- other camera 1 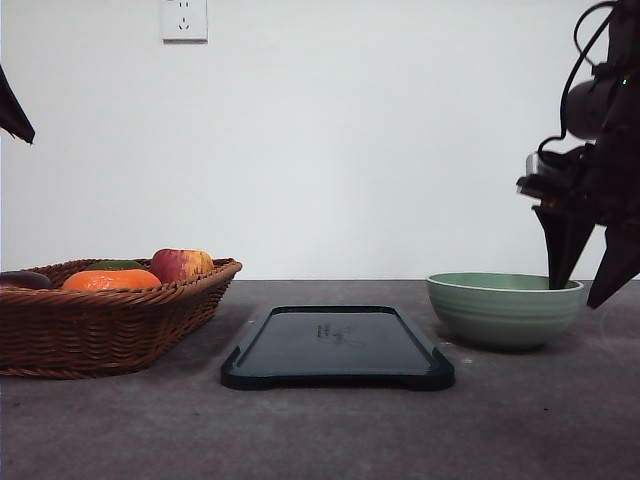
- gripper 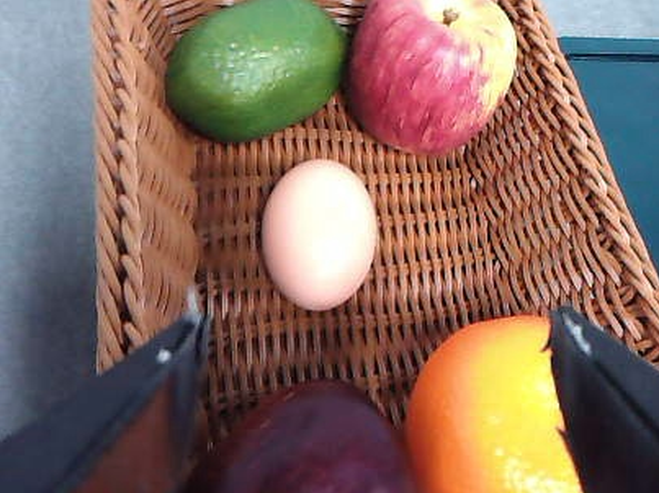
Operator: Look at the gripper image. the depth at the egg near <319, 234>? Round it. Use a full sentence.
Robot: The egg near <319, 234> lies at roughly 0.27 meters from the camera.
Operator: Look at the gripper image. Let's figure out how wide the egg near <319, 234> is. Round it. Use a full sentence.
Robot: To fit around the egg near <319, 234>, the fingers should spread 0.04 meters.
